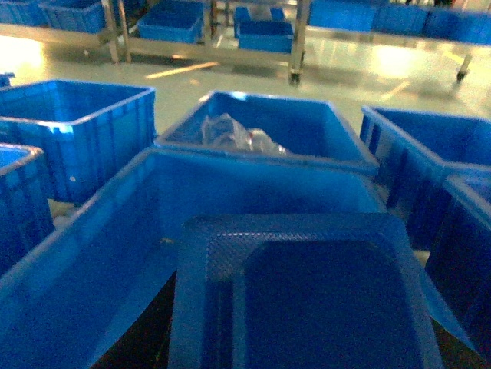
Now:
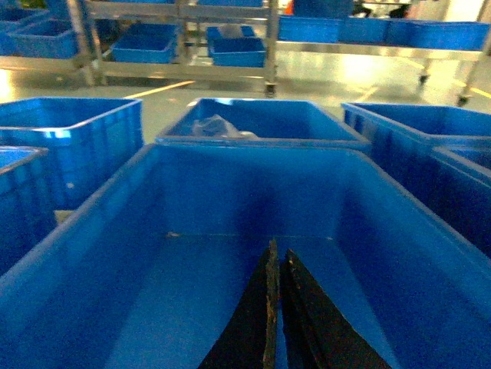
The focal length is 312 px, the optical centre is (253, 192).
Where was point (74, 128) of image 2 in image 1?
[79, 124]
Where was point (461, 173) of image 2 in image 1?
[472, 213]
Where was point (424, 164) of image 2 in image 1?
[435, 193]
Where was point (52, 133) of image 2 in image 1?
[56, 128]
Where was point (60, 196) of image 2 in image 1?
[63, 188]
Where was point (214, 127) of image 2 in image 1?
[223, 126]
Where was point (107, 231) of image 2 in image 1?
[83, 254]
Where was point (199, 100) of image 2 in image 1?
[213, 93]
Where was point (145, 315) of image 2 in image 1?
[124, 331]
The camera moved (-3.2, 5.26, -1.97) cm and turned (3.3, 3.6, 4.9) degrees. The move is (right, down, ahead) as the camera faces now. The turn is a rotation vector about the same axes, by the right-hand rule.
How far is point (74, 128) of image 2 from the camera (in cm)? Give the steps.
Same point in image 1: (79, 124)
Lens distortion: small
Without the rotation = (79, 124) rotated by (-3.3, -3.6, -4.9) degrees = (50, 157)
Disparity in y = 157 - 128 = 29 px
Pixels from centre = 157 - 192 = -35 px
Depth = (focal length * move down - pixels from centre * move ahead) / disparity = (312 * 5.26 - (-35) * (-1.97)) / 29 = (1641.12 - 68.95) / 29 = 1572.17 / 29 = 54.2 cm
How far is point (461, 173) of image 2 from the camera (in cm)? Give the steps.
Same point in image 1: (472, 213)
Lens distortion: small
Without the rotation = (472, 213) rotated by (-3.3, -3.6, -4.9) degrees = (446, 213)
Disparity in y = 213 - 173 = 40 px
Pixels from centre = 213 - 192 = 21 px
Depth = (focal length * move down - pixels from centre * move ahead) / disparity = (312 * 5.26 - 21 * (-1.97)) / 40 = (1641.12 - (-41.37)) / 40 = 1682.49 / 40 = 42.1 cm
